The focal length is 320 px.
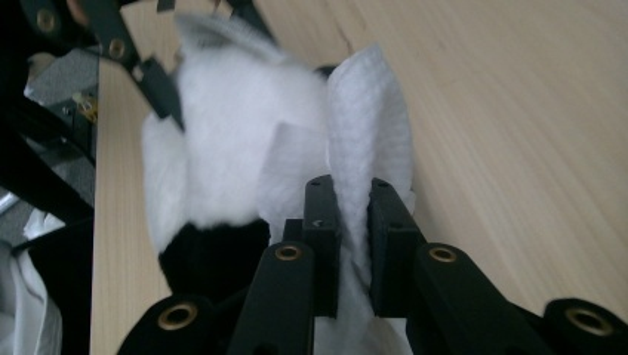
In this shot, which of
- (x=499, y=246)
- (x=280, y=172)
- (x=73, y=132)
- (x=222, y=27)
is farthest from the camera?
(x=73, y=132)

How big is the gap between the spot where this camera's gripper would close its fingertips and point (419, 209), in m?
0.14

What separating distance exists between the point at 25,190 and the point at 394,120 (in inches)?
21.44

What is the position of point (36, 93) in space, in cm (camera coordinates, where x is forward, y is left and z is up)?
(136.3, 118.5, 35.8)

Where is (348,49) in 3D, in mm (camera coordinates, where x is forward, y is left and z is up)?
(319, -35, 127)

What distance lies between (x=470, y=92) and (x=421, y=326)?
261 mm

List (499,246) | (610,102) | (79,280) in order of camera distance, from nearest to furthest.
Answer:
(499,246) < (610,102) < (79,280)

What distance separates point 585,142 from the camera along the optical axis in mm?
239

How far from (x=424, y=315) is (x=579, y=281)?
0.20 m

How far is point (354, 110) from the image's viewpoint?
96mm

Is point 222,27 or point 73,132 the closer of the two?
point 222,27

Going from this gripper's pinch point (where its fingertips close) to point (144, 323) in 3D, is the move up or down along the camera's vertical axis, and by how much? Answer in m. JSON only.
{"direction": "down", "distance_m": 0.017}

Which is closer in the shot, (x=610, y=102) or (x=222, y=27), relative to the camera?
(x=222, y=27)

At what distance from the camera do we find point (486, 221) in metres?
0.22

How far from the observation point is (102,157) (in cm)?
29.7

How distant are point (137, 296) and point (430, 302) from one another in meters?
0.24

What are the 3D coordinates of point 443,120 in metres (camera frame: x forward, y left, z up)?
(0.266, -0.107, 0.047)

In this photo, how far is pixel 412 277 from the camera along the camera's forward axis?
0.07 meters

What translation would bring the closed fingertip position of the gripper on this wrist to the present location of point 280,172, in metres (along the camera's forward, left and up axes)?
(-0.006, 0.020, 0.008)

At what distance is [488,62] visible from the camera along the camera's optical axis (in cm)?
28.7

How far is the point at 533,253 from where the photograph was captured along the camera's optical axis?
0.21 metres

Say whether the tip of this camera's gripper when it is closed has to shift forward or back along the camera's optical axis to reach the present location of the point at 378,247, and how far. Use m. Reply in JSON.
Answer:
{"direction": "back", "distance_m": 0.033}

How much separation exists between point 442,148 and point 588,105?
12.1 cm

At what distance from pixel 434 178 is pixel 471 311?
8.04 inches

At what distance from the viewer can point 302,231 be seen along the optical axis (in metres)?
0.07

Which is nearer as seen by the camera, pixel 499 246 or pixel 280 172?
pixel 280 172

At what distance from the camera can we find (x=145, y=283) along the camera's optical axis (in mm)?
236
